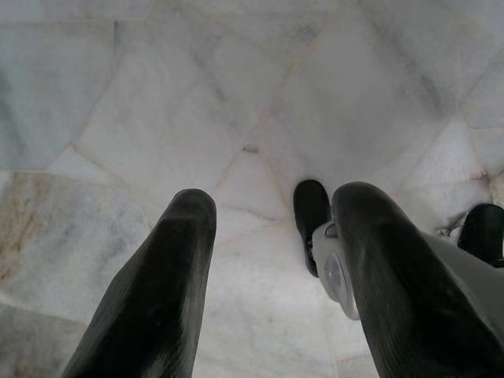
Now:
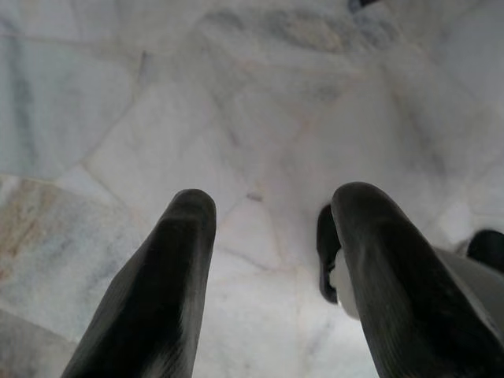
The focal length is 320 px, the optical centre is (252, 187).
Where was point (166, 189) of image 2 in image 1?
[161, 157]
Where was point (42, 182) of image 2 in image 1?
[33, 172]
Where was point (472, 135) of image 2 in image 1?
[458, 50]
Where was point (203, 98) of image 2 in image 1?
[183, 59]
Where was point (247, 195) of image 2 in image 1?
[243, 148]
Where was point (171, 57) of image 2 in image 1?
[143, 23]
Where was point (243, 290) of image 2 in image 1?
[254, 245]
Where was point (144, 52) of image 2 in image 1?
[115, 21]
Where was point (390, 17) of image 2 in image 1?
out of view
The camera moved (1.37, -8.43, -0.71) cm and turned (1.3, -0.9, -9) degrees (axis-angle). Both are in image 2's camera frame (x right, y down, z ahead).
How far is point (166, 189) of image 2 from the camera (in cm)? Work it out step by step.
Same point in image 1: (161, 157)
Lens distortion: small
Corrected for the turn = (161, 157) rotated by (-1.3, 0.9, 9) degrees = (172, 151)
Parallax in y = 151 - 189 = -38 px
Pixels from centre = 151 - 187 = -36 px
Depth = (focal length · move down - pixels from centre · move ahead) / parallax = (320 · (-8.43) - (-36) · (-0.71)) / (-38) = (-2697.6 - 25.56) / (-38) = -2723.16 / (-38) = 71.7 cm
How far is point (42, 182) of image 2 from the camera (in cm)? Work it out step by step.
Same point in image 1: (33, 172)
Lens distortion: small
Corrected for the turn = (33, 172) rotated by (-1.3, 0.9, 9) degrees = (45, 146)
Parallax in y = 146 - 182 = -36 px
Pixels from centre = 146 - 187 = -41 px
Depth = (focal length · move down - pixels from centre · move ahead) / parallax = (320 · (-8.43) - (-41) · (-0.71)) / (-36) = (-2697.6 - 29.11) / (-36) = -2726.71 / (-36) = 75.7 cm
